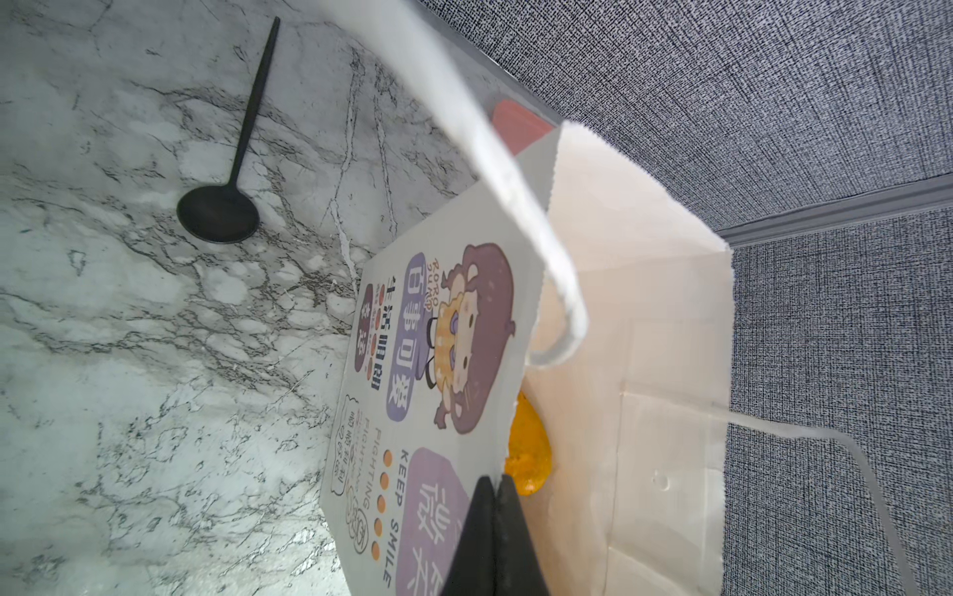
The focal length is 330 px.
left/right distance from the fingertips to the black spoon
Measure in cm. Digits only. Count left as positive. 20.7
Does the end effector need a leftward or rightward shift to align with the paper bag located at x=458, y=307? left
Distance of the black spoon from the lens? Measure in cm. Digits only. 25.6
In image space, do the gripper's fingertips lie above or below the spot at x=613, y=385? below
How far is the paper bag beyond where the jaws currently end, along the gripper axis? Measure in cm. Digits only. 5.9
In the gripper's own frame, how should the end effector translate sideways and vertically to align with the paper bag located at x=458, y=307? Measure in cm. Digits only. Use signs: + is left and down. (1.1, -2.7)
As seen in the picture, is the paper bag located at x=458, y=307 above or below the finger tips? above
